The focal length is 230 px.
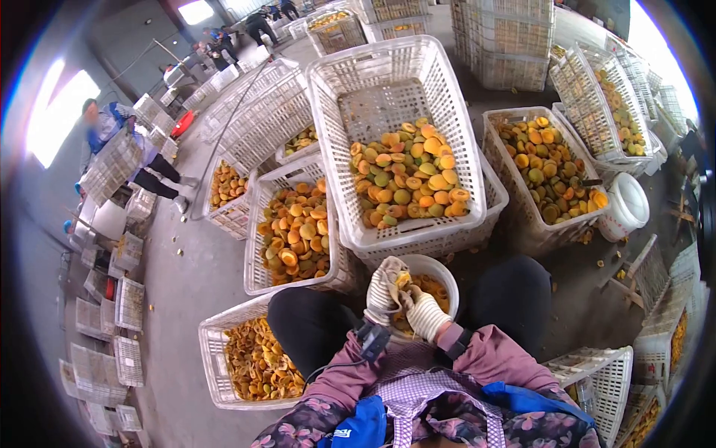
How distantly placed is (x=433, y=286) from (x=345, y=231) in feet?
1.242

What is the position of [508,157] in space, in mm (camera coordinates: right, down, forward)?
(452, -230, 611)

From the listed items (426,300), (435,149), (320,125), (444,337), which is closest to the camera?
(444,337)

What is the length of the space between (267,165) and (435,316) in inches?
43.85

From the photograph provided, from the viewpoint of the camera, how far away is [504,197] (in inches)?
22.49

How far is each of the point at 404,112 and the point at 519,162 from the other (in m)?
0.437

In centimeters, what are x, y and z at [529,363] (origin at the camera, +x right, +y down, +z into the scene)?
(28.1, 23.4, 27.2)

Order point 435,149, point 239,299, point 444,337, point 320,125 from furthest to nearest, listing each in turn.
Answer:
point 239,299 → point 435,149 → point 320,125 → point 444,337

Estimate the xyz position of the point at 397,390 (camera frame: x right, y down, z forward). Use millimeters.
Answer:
(54, 291, 338)

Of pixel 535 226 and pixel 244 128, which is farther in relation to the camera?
pixel 244 128

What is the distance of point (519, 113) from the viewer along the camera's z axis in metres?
0.675

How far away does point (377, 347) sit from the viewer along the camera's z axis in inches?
14.13

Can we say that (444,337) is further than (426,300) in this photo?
No

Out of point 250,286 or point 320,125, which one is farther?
point 250,286

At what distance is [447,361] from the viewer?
1.295 ft

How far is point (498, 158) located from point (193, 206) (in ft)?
7.103

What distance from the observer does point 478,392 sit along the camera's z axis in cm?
29.8

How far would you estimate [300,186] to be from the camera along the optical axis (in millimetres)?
955

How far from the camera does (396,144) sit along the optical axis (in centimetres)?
68.5

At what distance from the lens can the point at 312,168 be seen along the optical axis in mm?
916

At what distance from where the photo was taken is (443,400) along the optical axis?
0.790ft

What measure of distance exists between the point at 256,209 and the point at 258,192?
0.261ft

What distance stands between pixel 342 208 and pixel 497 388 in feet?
1.643
